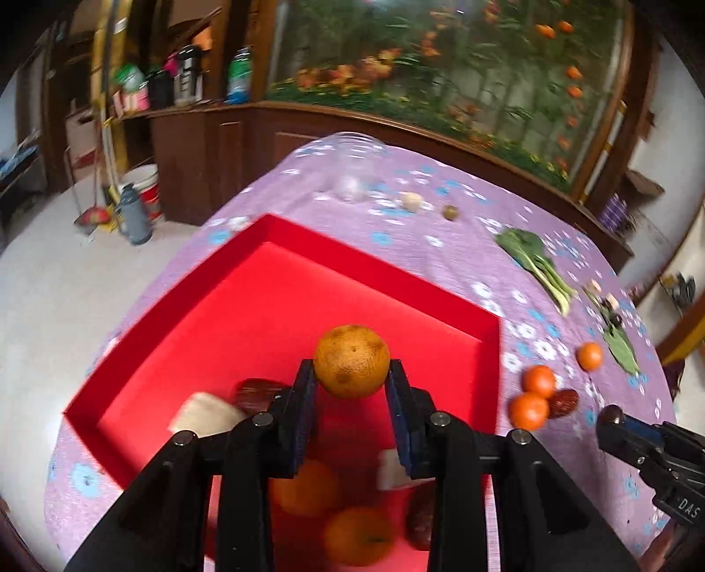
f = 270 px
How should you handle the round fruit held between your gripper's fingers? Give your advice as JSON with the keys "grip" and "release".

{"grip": "Hold it gently but steadily, with just enough force to keep it from slipping without bruising or squashing it.", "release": "Lower it close to the surface before opening the fingers slowly, so it doesn't drop or roll away."}

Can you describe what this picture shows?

Your black gripper holds an orange fruit over a square red tray containing more food items, on a table with a purple flowered cloth where leafy greens and other orange fruits lie, with a wooden counter and a leafy, plant-filled scene in the background.

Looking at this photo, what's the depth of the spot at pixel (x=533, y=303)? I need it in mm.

293 mm

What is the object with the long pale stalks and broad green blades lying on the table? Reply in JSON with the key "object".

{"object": "leafy green vegetable"}

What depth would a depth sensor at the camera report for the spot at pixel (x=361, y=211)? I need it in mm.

348 mm

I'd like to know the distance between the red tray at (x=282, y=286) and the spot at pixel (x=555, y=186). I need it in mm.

1588 mm

